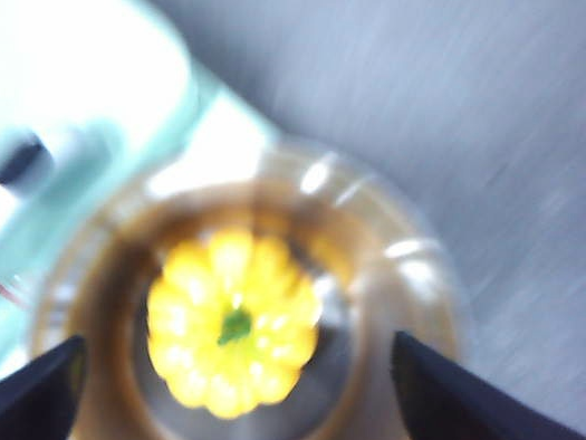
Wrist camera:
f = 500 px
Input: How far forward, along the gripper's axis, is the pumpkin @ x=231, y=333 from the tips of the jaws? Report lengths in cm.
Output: 7 centimetres.
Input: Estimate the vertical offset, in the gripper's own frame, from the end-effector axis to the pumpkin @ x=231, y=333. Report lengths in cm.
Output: Down by 4 centimetres.
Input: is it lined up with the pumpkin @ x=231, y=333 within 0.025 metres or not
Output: No.
